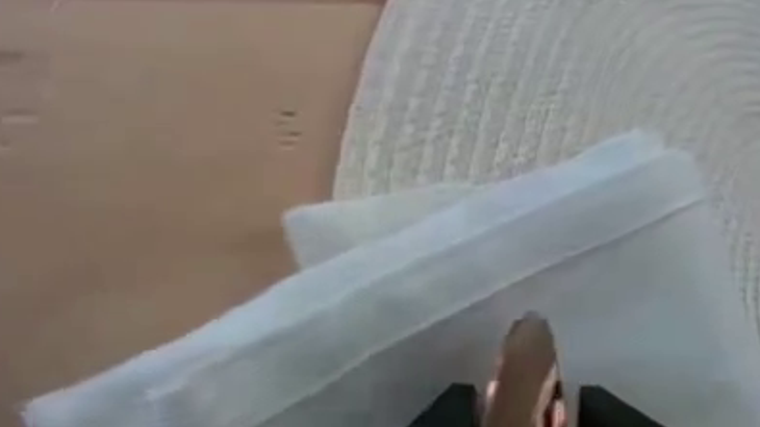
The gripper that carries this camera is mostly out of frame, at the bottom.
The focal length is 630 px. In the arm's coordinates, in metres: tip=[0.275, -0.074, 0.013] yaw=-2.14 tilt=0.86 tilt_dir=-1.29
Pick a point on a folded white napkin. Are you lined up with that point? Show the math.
Folded white napkin: pixel (368, 383)
Spot straight below the gripper: (471, 416)
Error right in the picture ≈ -0.024 m
Error up in the picture ≈ 0.004 m
Picture right, in the arm's axes = (cos(yaw), sin(yaw)) = (cos(-2.14), sin(-2.14)) = (-0.539, -0.842)
Picture up, in the arm's axes = (-sin(yaw), cos(yaw)) = (0.842, -0.539)
Move = error right × picture right + error up × picture up = -0.024 × (-0.539, -0.842) + 0.004 × (0.842, -0.539) = (0.016, 0.018) m
New position = tip + move = (0.275, -0.074) + (0.016, 0.018) = (0.291, -0.056) m
Length of the move = √(0.016² + 0.018²) = 0.024 m
Lined up (within 0.02 m)? 0.024 ≥ 0.02, so no
